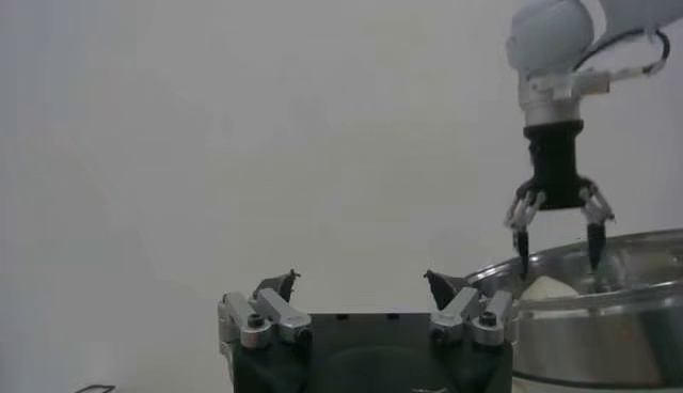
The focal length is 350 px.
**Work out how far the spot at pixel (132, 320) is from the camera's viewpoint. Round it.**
~25in.

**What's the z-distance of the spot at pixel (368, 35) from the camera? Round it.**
~25in.

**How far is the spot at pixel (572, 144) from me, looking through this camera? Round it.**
~16in.

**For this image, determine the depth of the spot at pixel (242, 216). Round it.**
~25in.

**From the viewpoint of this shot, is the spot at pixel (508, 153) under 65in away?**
Yes.

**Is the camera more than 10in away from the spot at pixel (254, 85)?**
Yes.

